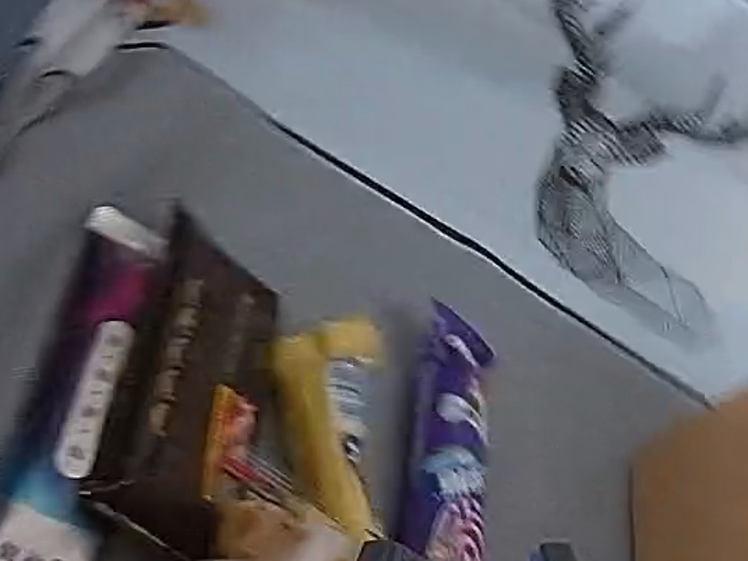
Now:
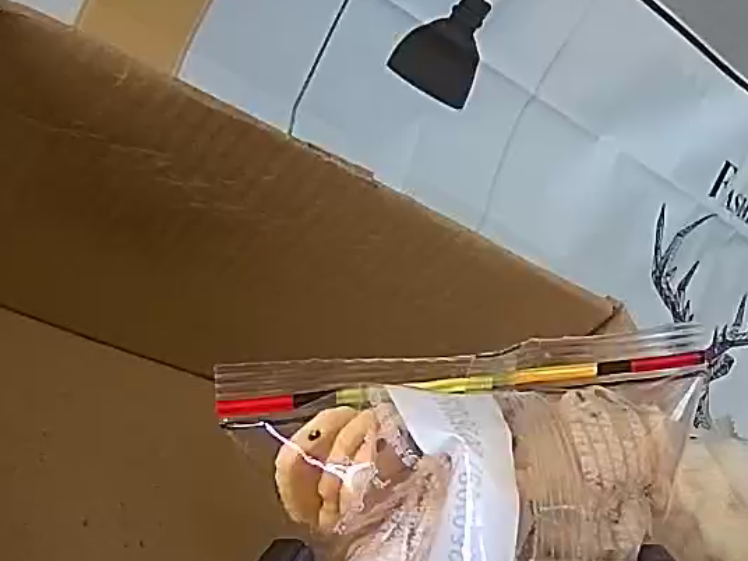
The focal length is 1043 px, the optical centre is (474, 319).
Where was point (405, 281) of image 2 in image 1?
out of view
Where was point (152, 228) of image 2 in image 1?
out of view
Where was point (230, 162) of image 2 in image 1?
out of view
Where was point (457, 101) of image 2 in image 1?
out of view
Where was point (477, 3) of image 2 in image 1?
out of view
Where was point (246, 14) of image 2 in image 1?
out of view
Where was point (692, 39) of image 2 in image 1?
out of view
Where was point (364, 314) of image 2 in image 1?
out of view
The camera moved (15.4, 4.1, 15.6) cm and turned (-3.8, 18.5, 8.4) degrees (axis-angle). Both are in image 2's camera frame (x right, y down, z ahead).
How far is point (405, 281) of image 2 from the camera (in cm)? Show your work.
Match in image 1: out of view, so can't triangulate
Depth by eye ≈ 36.2 cm
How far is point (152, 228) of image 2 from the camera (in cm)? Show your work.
Match in image 1: out of view, so can't triangulate
Depth by eye ≈ 31.2 cm
